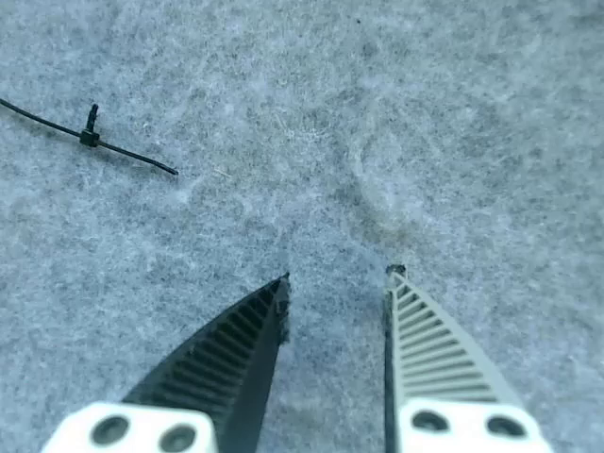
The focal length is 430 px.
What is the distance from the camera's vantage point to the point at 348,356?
14.7 cm

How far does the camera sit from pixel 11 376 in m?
0.16

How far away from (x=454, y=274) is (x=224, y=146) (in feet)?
0.30

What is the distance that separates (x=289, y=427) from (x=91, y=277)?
0.297 feet

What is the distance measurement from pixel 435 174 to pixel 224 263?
0.08 metres

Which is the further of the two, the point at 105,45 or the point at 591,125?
the point at 105,45

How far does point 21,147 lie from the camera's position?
0.17 meters

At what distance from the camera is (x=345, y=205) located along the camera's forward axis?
0.15 m

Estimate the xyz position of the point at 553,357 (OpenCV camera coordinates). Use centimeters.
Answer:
(8.1, 4.3, 13.8)

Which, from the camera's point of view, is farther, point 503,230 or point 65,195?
point 65,195

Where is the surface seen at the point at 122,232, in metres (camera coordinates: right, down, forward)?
(-0.066, 0.003, 0.159)

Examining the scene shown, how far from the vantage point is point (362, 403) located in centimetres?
14.6

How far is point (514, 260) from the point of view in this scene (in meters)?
0.14

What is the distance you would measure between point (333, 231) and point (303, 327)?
35 millimetres

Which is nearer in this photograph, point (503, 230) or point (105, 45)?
point (503, 230)

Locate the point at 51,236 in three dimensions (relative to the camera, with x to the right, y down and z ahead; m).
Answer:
(-0.096, 0.005, 0.164)

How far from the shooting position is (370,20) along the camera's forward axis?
0.15 m

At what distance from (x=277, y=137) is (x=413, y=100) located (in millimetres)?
49

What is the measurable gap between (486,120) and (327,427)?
118 millimetres

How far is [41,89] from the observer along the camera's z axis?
0.557 feet

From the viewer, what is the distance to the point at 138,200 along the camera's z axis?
159 mm
